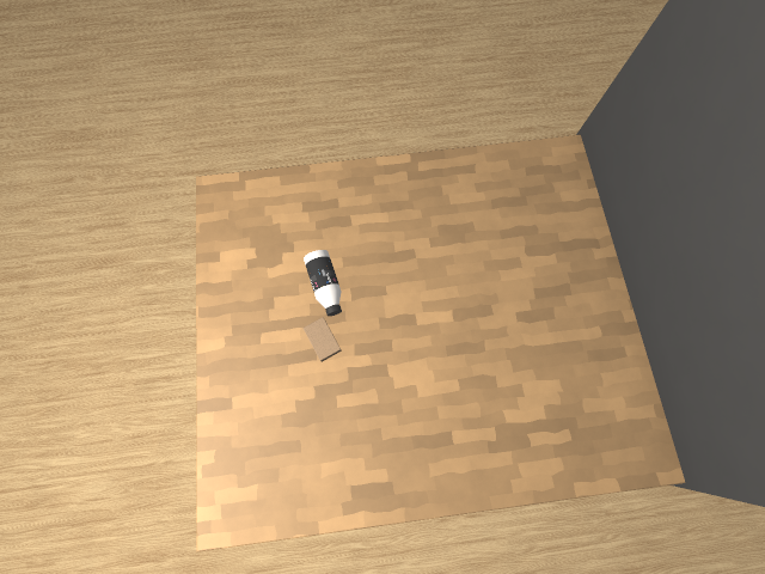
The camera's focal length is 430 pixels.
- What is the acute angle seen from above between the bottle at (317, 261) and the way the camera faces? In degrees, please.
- 20°
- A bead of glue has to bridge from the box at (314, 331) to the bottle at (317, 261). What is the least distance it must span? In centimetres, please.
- 0.8 cm
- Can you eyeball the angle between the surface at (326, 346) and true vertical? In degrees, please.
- 90°
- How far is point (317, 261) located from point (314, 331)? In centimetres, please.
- 13.8 cm
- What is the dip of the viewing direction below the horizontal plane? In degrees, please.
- 73°
